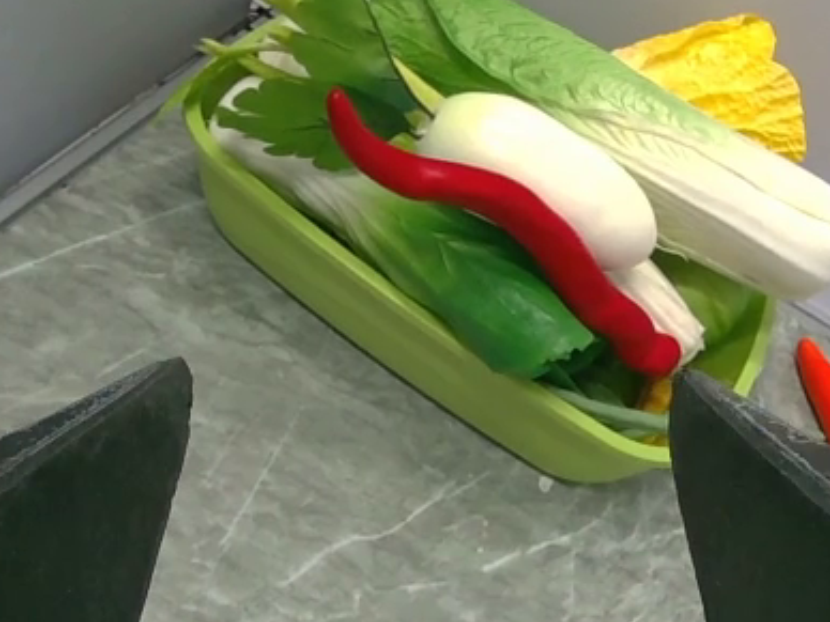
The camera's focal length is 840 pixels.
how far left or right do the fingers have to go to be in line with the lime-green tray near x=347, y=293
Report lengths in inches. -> 2.2 inches to the left.
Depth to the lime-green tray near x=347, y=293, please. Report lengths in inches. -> About 17.5 inches.
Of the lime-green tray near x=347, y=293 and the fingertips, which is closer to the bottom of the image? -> The fingertips.
